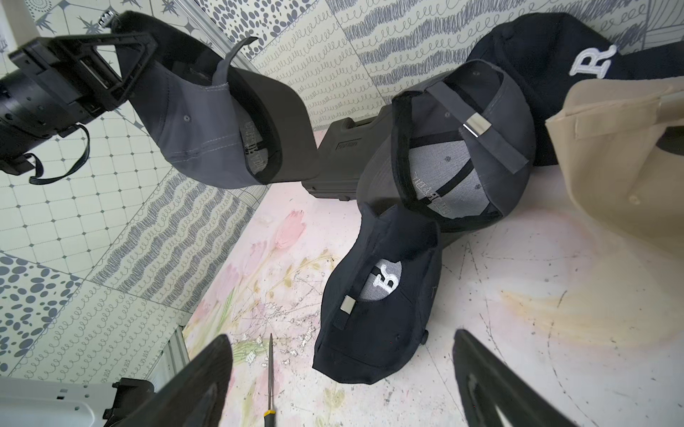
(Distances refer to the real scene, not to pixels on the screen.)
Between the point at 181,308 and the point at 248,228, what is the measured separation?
0.295 meters

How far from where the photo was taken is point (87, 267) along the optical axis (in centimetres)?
58.0

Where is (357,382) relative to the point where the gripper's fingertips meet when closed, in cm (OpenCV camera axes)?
(2.2, 14.3, 19.1)

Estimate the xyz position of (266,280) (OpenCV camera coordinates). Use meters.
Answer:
(-0.170, 0.157, 0.563)

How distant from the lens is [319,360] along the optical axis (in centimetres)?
30.3

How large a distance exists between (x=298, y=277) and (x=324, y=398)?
208 mm

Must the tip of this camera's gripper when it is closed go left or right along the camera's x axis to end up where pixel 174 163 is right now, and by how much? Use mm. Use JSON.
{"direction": "left", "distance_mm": 224}

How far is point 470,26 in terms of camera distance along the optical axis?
0.387m

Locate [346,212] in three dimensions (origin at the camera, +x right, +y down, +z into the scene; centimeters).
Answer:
(1.6, 0.8, 50.5)

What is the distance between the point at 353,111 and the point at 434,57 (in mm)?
282

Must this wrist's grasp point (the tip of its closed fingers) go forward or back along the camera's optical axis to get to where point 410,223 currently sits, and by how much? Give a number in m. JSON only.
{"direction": "forward", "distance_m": 0.161}

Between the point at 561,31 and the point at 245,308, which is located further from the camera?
the point at 245,308

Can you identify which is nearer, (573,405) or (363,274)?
(573,405)

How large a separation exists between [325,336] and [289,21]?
617mm

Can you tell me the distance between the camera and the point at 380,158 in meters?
0.372

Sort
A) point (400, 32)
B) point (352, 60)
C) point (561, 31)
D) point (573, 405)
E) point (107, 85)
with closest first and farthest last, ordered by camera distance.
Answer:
point (573, 405)
point (107, 85)
point (561, 31)
point (400, 32)
point (352, 60)

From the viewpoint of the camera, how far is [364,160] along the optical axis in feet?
1.465

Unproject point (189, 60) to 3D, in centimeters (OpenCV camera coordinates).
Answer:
(-18.9, -17.4, 30.2)

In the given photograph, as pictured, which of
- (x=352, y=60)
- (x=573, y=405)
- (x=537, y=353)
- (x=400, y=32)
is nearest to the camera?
(x=573, y=405)

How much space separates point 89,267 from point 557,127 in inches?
35.40

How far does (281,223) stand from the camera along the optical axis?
25.73 inches

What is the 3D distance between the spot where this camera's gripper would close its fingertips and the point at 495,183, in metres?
0.229

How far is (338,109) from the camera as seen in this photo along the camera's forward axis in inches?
28.60

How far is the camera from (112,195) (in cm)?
59.6

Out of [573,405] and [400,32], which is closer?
[573,405]

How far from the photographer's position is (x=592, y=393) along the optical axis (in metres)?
0.196

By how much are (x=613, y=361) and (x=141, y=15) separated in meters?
0.545
